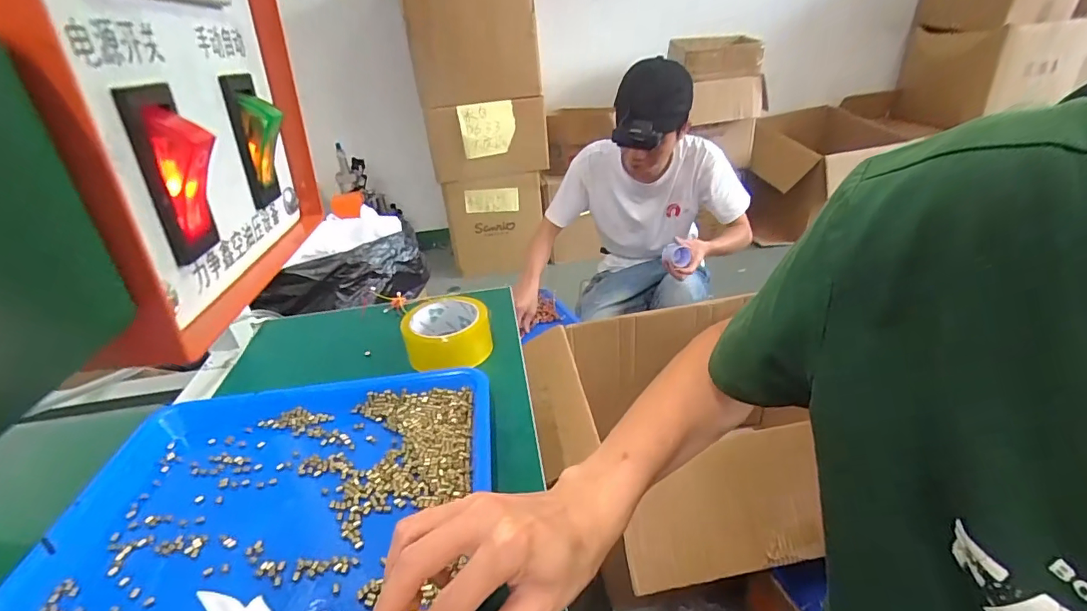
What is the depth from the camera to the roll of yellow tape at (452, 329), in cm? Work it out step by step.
Opposite edges: (400, 333), (492, 333)
Physical size across the view ≈ 10.8 cm
Size in pixels = 492 - 400 = 92 px
Focal length ≈ 490 px
Depth = focal length · physical size / size in pixels = 490 · 10.8 / 92 = 57.5 cm
